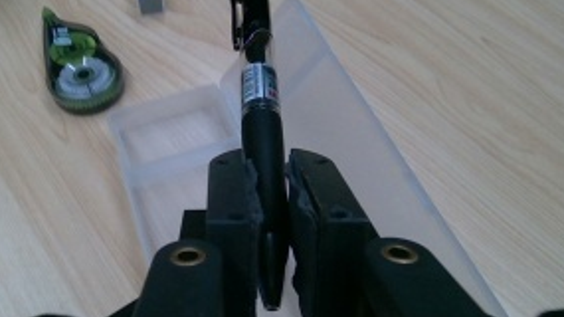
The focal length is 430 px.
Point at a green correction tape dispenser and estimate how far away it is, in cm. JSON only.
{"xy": [84, 68], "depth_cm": 28.1}
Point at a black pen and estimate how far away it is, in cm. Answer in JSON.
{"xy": [264, 151], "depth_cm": 10.4}
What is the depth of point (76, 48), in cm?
29.0
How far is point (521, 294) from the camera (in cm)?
22.9
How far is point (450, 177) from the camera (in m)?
0.265
